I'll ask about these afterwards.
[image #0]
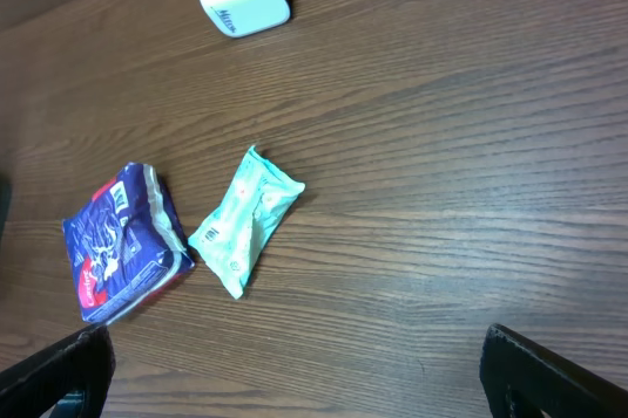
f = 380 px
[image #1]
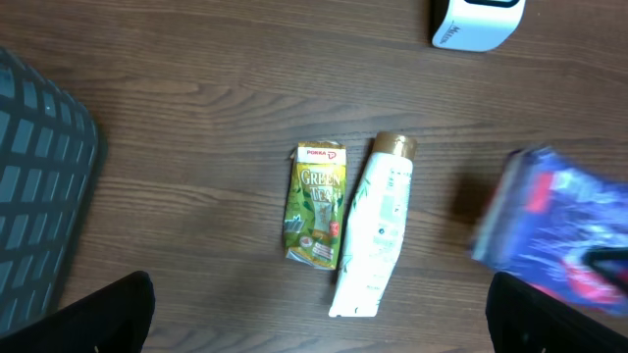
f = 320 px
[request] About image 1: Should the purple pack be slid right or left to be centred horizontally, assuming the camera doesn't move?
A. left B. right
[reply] A
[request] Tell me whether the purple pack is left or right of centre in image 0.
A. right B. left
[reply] B
